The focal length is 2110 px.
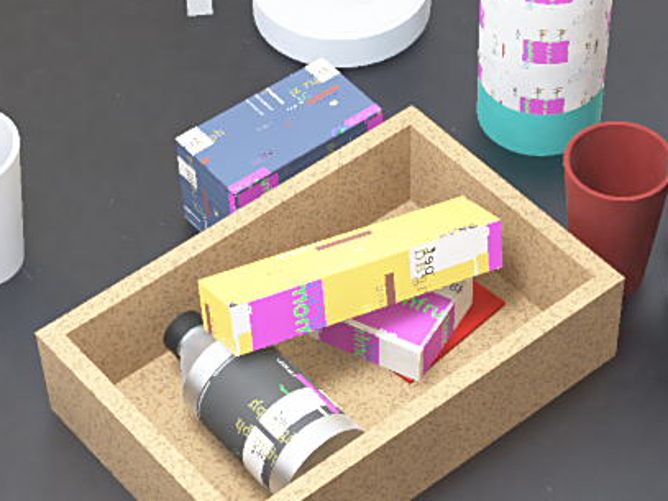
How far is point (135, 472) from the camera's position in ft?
4.13

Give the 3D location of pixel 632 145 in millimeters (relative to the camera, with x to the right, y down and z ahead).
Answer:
(191, -67, 1348)

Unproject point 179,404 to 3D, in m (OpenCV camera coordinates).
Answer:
(-0.097, 0.097, 1.329)

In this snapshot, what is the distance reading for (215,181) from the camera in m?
1.36

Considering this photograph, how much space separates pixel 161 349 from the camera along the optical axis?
135.1 cm

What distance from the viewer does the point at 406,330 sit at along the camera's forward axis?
4.329ft

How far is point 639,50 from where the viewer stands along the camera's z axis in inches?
60.59

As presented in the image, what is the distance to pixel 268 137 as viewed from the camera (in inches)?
54.29

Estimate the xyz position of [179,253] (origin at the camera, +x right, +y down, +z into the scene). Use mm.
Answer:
(-96, 2, 1317)

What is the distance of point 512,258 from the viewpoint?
4.486ft

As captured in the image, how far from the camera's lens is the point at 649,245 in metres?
1.35

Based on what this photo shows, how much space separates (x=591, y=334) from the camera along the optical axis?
4.296ft

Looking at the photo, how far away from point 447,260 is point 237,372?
0.494 ft
